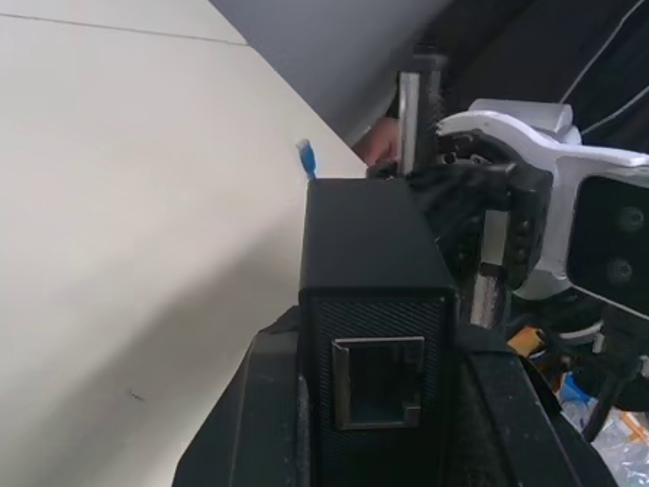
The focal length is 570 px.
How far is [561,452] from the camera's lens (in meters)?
0.061

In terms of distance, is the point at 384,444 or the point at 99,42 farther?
the point at 99,42

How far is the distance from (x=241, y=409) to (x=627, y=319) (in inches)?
6.13

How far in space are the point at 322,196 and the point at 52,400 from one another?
145 millimetres

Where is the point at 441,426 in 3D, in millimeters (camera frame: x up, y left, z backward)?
(-25, -16, -78)

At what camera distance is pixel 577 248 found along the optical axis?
17.4 cm

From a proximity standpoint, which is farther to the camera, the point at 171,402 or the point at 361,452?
the point at 171,402

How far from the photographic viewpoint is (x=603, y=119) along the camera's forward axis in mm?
805

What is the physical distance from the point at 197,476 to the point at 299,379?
0.73 inches

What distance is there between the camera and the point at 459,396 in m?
0.075

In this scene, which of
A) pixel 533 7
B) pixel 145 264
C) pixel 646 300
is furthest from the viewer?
pixel 533 7

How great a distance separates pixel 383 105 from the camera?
94.3 centimetres

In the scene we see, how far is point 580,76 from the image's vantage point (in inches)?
31.56

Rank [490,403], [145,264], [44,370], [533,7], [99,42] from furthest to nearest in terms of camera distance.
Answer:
[533,7]
[99,42]
[145,264]
[44,370]
[490,403]

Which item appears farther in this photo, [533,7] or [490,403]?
[533,7]

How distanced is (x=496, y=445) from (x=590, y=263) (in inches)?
5.02

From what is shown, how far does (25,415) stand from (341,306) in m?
0.161

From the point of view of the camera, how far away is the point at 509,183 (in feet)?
0.573

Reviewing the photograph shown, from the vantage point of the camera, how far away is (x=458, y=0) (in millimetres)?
886

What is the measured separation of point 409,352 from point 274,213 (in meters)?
0.354

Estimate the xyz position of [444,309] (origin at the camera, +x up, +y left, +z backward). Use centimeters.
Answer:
(-0.9, -1.6, -7.6)

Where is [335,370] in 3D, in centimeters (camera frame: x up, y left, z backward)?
(-1.7, -0.1, -7.7)

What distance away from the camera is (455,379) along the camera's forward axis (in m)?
0.077
